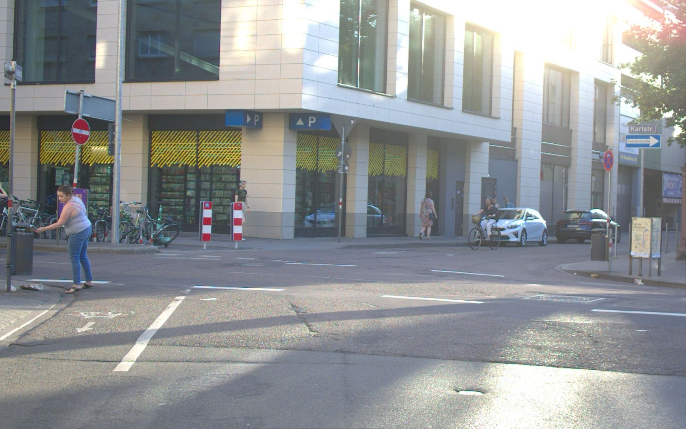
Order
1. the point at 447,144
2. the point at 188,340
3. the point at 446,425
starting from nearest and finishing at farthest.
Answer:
the point at 446,425, the point at 188,340, the point at 447,144

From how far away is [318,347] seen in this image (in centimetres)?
1189

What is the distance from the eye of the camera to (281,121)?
3709 centimetres

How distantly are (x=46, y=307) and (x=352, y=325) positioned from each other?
4327 millimetres

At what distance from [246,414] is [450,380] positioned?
261cm

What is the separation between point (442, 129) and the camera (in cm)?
4410

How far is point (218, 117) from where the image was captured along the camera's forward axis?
3853 cm

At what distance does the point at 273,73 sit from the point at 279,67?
11.2 inches

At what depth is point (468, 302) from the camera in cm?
1699

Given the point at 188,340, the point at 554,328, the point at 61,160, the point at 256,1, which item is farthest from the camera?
the point at 61,160

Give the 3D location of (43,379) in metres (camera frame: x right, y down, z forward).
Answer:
(-2.44, 1.38, 10.03)

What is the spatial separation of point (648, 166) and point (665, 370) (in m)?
64.8

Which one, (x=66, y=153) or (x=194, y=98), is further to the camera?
(x=66, y=153)

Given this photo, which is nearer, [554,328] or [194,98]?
[554,328]

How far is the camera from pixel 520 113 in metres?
49.8

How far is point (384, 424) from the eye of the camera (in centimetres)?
824

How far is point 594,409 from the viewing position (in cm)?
913

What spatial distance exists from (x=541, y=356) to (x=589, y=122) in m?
51.8

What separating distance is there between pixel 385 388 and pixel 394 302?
6.89 meters

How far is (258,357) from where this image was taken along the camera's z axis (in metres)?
11.4

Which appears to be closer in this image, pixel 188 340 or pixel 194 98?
pixel 188 340

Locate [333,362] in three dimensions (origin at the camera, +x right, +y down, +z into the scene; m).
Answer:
(-0.06, 1.37, 11.08)

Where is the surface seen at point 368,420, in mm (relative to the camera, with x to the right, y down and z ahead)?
(190, 1409, 8267)
